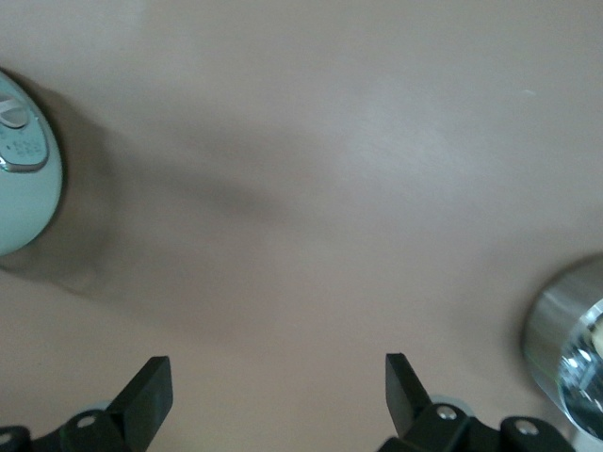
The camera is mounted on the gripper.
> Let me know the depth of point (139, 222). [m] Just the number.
0.480
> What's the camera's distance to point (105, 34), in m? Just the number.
0.426
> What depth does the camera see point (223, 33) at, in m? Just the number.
0.421
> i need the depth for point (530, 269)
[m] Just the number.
0.476
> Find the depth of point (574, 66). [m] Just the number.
0.414
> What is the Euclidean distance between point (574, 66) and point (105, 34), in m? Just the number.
0.545
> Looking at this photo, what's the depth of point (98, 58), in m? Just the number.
0.433
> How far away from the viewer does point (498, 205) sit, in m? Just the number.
0.457
